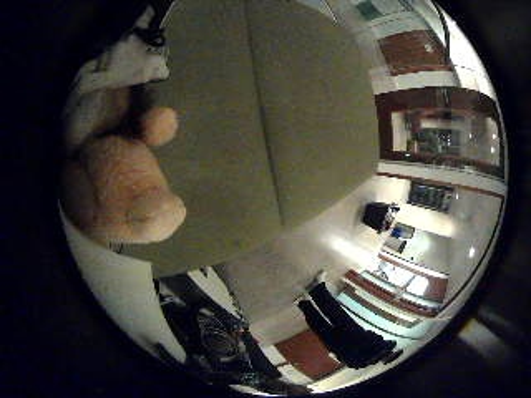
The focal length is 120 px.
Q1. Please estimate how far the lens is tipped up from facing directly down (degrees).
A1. Roughly 30 degrees

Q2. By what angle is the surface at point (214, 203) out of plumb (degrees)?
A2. Roughly 90 degrees

